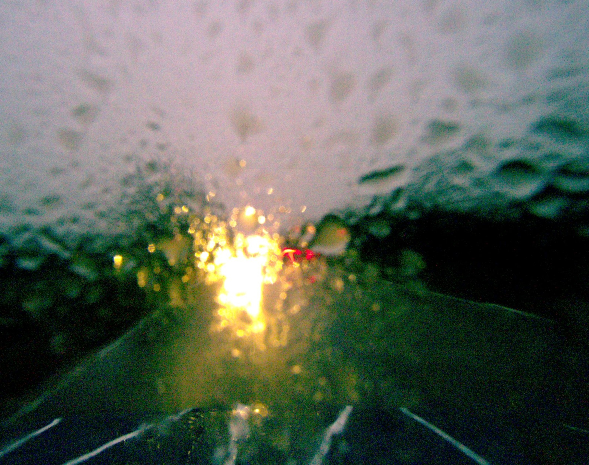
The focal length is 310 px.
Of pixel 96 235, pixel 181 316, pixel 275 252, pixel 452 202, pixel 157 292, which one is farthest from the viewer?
pixel 275 252

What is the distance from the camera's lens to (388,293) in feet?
35.0

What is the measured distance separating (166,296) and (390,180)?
1829 centimetres

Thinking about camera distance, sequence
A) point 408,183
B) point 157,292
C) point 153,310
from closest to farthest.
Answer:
point 153,310, point 157,292, point 408,183

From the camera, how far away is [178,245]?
111 ft

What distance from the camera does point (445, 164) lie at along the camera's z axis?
2238cm

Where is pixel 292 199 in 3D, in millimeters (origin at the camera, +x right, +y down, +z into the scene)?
(-43, -265, 2592)

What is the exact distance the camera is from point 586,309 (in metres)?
8.83

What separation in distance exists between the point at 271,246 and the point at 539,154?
3685 cm

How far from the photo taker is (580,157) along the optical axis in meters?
11.9

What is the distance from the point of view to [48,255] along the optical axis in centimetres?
2628

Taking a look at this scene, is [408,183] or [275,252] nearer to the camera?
[408,183]

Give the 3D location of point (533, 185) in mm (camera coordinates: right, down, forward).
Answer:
(9206, -1775, 14211)

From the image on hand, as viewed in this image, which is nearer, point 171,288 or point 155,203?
point 171,288

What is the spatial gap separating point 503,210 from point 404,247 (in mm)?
7921

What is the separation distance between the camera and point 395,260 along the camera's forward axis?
2124 centimetres

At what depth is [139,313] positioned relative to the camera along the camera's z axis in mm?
7710

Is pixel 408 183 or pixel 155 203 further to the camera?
pixel 408 183

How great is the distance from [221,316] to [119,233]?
14210 mm

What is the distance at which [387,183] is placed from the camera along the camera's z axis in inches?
919

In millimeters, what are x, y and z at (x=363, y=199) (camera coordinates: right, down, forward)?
(6117, -3028, 31317)

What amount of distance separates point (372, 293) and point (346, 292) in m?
0.81

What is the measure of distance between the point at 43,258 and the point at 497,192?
33964mm
